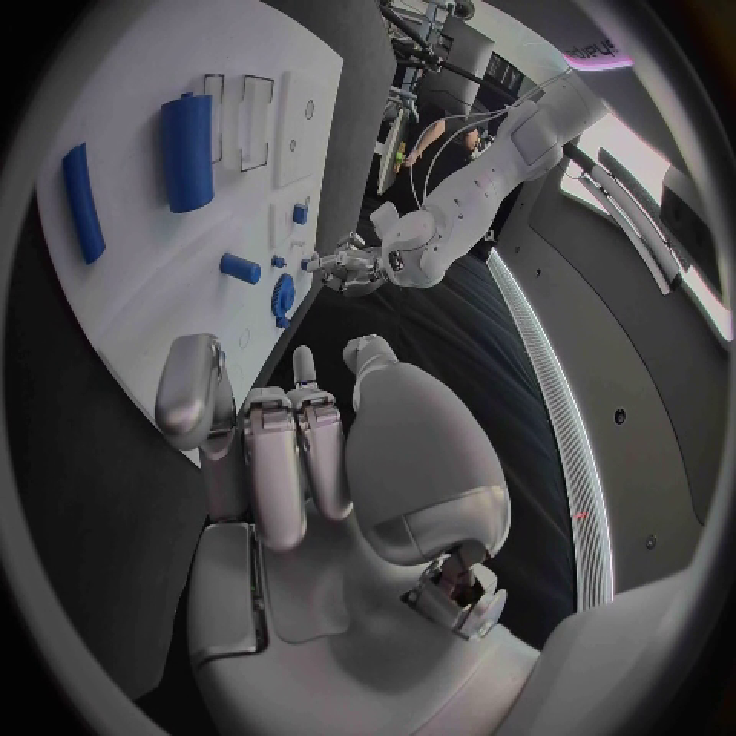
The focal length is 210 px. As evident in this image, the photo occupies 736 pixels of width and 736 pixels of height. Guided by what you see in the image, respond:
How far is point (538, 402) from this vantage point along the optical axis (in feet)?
4.07

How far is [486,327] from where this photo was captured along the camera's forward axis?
5.096ft

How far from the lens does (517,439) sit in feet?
3.18

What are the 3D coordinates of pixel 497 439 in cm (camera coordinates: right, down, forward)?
(71.1, 30.2, 92.6)

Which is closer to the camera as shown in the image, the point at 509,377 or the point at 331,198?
the point at 331,198

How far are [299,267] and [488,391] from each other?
1.18 meters

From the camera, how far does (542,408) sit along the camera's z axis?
3.980 feet

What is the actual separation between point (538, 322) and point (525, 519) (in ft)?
5.43

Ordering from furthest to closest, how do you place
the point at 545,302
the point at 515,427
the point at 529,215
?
the point at 529,215 → the point at 545,302 → the point at 515,427

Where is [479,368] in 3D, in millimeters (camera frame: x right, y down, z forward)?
(744, 6, 1193)

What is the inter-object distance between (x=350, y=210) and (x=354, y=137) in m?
0.23

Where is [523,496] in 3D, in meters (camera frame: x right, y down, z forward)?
(0.817, 0.521, 0.780)

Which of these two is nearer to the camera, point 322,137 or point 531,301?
point 322,137

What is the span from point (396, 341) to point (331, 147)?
83.5 cm

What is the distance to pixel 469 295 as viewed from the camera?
180.0 cm

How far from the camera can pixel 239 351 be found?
0.801 ft

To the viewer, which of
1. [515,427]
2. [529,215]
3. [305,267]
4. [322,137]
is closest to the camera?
[322,137]

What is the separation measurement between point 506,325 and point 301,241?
2.10 metres

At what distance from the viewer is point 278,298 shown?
30.3 cm

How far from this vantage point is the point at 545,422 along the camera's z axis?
1.14m

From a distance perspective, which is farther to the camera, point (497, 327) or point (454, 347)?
point (497, 327)

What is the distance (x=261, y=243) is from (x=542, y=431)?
1.68 metres

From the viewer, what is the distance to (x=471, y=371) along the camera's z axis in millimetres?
1151
